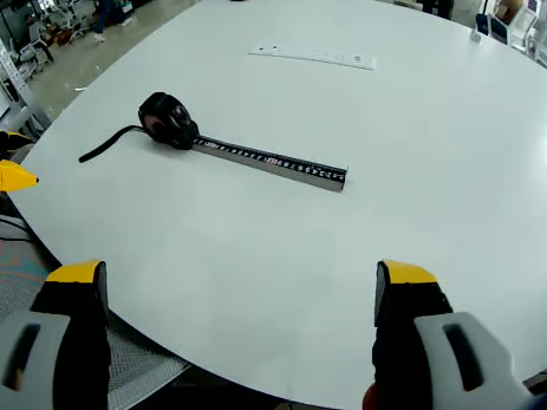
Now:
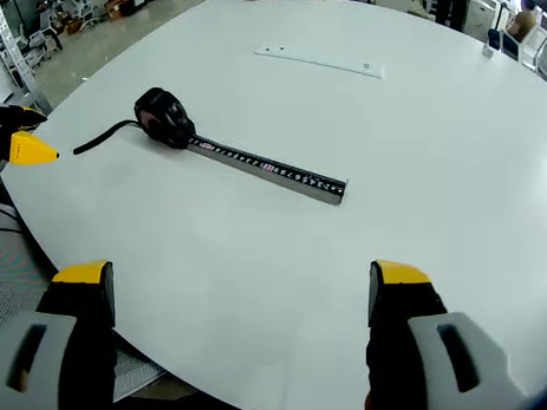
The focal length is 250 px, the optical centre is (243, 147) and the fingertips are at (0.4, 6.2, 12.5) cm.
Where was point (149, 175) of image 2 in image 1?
[153, 177]
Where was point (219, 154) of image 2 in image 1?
[223, 151]
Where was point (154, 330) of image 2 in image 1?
[162, 324]
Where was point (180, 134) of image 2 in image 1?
[185, 135]
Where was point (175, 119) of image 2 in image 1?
[179, 121]
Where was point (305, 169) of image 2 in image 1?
[307, 160]
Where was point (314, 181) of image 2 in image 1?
[316, 170]
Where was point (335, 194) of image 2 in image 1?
[337, 181]
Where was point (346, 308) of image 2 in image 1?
[352, 294]
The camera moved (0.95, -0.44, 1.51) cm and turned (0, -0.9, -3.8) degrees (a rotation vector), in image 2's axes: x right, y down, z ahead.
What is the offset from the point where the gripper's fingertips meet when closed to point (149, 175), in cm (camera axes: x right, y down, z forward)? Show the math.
Match in image 1: (153, 177)
Lens distortion: small
Corrected for the turn = (153, 177) rotated by (0, 0.9, 3.8) degrees = (156, 171)
Parallax in x = 156 − 149 = 7 px, too small to triangulate
Depth ≈ 35.0 cm
Right of the camera ≈ -13.9 cm
Down from the camera ≈ 4.1 cm
Offset = (right, down, depth) − fingertips = (-13.9, 4.1, 35.0) − (0.4, 6.2, 12.5) = (-14.3, -2.1, 22.5) cm
Would closing now pinch that exact spot? no
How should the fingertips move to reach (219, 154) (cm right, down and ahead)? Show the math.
Match in image 1: (223, 151)
Lens distortion: small
Corrected for the turn = (223, 151) rotated by (0, 0.9, 3.8) degrees = (227, 150)
Parallax in x = 227 − 219 = 8 px, too small to triangulate
Depth ≈ 34.8 cm
Right of the camera = (x − centre x) × depth / focal length = (219 − 243) × 34.8 / 250 = -3.3 cm
Down from the camera = (y − centre y) × depth / focal length = (154 − 147) × 34.8 / 250 = 1.0 cm
Offset = (right, down, depth) − fingertips = (-3.3, 1.0, 34.8) − (0.4, 6.2, 12.5) = (-3.7, -5.2, 22.3) cm
Would closing now pinch that exact spot? no
